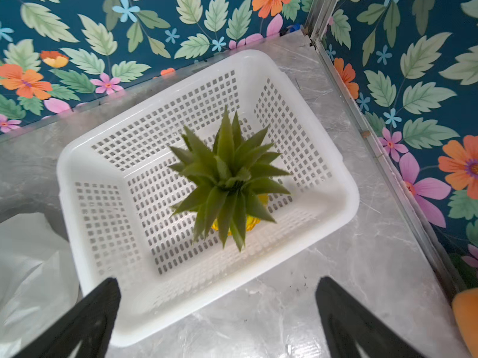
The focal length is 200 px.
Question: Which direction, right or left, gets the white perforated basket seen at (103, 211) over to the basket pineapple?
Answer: Right.

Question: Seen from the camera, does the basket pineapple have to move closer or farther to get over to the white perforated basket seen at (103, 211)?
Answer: Farther.

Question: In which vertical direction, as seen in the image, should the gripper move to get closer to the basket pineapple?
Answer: Up.

